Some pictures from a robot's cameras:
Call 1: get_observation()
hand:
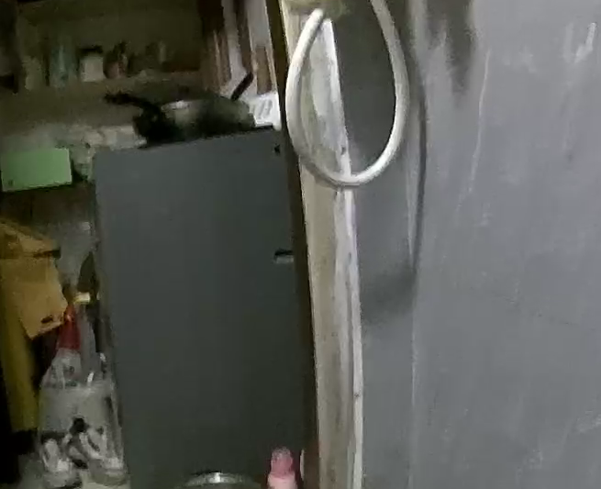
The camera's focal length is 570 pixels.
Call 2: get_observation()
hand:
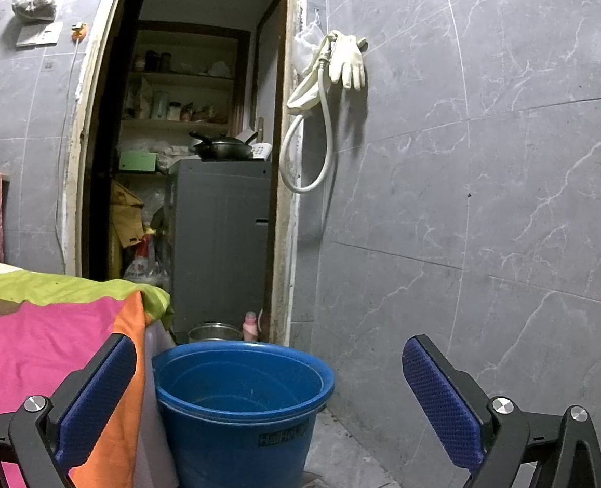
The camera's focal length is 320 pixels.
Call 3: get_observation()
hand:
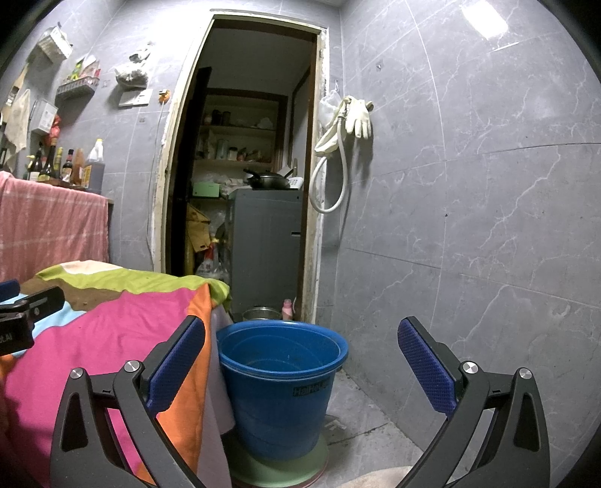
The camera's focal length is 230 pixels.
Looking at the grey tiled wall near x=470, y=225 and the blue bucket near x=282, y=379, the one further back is the grey tiled wall.
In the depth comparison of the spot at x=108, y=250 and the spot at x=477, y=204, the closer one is the spot at x=477, y=204.
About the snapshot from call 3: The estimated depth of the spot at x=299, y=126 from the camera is 184.7cm.
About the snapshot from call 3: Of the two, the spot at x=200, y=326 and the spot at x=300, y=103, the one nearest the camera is the spot at x=200, y=326.
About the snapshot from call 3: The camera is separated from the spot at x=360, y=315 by 88.9cm.
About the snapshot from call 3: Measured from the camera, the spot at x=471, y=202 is 42.9cm away.
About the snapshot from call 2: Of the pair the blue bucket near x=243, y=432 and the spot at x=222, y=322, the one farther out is the spot at x=222, y=322.
